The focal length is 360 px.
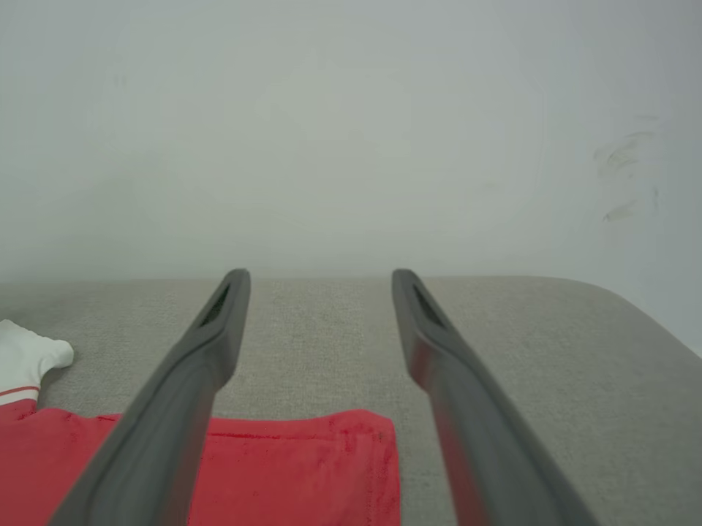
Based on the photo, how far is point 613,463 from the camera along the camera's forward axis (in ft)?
0.786

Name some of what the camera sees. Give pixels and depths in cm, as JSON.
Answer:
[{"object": "pale wall", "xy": [318, 147], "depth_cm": 53.5}]

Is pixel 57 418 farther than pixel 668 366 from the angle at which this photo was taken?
No

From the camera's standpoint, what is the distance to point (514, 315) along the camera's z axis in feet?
1.251

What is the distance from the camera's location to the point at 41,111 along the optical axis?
509 mm

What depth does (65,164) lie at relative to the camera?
54.7 centimetres

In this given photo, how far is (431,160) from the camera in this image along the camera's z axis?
21.46 inches

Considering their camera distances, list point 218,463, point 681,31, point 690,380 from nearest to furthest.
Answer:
point 218,463 → point 690,380 → point 681,31

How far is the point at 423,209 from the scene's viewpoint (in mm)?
579

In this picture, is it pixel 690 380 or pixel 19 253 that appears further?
pixel 19 253

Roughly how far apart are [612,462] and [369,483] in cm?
16.0

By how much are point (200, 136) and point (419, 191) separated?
13.64 inches

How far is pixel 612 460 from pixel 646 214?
1.613ft

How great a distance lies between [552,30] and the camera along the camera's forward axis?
18.52 inches

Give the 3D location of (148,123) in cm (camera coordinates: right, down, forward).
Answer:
(-31.1, -21.5, 51.9)

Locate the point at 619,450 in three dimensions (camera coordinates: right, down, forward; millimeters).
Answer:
(177, 124, 248)

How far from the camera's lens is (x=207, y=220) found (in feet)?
1.926

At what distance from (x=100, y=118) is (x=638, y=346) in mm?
738
